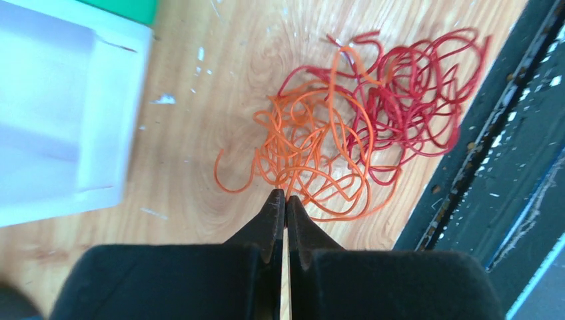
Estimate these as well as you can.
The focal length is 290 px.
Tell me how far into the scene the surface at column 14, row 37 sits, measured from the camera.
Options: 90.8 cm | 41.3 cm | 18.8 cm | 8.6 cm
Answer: 18.8 cm
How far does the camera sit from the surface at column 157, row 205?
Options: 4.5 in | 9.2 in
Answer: 9.2 in
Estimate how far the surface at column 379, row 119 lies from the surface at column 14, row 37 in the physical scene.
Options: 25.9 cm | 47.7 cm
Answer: 25.9 cm
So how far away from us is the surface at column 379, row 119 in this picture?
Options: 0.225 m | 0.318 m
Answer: 0.225 m
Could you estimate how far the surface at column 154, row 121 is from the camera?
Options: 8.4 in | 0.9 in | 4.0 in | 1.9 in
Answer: 8.4 in
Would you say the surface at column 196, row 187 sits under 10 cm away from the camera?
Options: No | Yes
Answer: No
